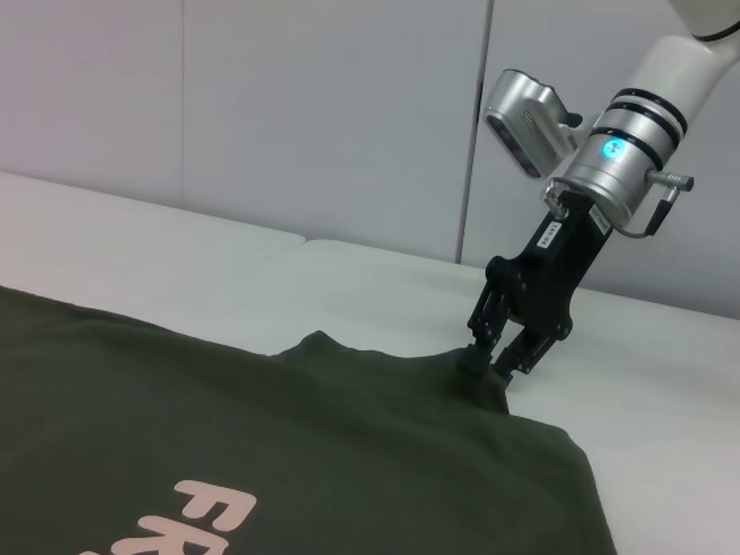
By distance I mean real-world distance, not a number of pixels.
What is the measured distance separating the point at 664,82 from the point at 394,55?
345 millimetres

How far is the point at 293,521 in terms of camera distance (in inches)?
15.34

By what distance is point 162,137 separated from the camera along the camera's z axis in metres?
0.942

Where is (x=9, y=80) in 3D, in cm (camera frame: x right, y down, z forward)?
(-44.4, -24.3, 99.7)

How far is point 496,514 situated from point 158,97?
2.263 feet

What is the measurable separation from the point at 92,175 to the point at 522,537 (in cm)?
77.4

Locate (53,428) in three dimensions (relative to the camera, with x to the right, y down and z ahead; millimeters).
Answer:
(-178, 85, 454)

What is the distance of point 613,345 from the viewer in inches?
26.02

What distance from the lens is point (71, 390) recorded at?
49.8cm

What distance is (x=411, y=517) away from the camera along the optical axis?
1.314 ft

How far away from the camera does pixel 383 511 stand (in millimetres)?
404

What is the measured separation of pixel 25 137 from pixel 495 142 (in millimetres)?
598

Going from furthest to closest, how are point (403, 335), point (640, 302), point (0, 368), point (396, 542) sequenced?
point (640, 302) > point (403, 335) > point (0, 368) > point (396, 542)

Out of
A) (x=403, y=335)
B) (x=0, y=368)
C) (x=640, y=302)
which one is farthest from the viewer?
(x=640, y=302)

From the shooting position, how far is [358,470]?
437 mm

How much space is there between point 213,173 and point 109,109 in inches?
5.98

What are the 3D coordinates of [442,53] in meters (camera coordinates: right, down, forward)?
(0.072, -0.223, 0.795)

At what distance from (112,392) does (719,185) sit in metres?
0.559

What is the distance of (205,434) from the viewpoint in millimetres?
459

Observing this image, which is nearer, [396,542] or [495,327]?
[396,542]

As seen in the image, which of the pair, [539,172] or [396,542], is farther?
[539,172]

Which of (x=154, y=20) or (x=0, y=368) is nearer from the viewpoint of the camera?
(x=0, y=368)

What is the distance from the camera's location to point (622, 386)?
583mm
